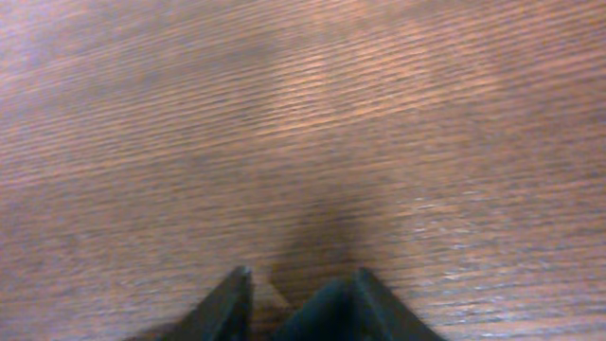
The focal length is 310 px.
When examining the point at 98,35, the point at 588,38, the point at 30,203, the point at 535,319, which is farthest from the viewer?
the point at 98,35

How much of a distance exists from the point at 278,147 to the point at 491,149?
80 millimetres

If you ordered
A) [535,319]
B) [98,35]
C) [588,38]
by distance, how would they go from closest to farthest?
[535,319], [588,38], [98,35]

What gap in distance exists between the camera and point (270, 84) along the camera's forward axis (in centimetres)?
13.5

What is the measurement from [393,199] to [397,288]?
0.031 metres

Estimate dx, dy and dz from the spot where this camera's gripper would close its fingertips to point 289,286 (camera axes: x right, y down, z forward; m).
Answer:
(-0.004, 0.007, 0.014)

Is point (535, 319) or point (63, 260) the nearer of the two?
point (535, 319)

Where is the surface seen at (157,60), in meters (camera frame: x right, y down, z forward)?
(-0.070, -0.053, 0.150)

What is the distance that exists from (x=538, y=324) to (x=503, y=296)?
0.037ft

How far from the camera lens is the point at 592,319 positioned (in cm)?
9.1

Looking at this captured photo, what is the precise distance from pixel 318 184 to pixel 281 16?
8.3 cm

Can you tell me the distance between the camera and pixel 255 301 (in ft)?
0.361

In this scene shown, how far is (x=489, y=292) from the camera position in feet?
0.322

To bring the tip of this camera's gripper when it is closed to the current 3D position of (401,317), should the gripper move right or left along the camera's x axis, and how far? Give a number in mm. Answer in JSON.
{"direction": "right", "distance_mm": 21}

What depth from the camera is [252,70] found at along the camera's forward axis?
0.138 metres

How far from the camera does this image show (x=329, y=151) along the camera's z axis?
0.121 metres

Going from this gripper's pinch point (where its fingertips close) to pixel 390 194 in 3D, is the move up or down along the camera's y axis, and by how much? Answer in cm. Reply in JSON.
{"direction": "up", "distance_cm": 2.6}

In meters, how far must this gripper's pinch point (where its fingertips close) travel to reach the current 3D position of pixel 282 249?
0.021

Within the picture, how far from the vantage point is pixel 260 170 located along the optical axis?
0.124 meters

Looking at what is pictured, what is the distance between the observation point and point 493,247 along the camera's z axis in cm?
10.2

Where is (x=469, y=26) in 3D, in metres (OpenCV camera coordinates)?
(0.070, -0.059, 0.126)

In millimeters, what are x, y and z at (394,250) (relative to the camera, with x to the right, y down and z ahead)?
(33, 28, 107)

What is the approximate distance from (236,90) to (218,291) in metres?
0.091

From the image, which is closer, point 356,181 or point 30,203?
point 356,181

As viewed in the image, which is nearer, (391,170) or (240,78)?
(391,170)

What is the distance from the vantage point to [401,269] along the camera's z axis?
10.5cm
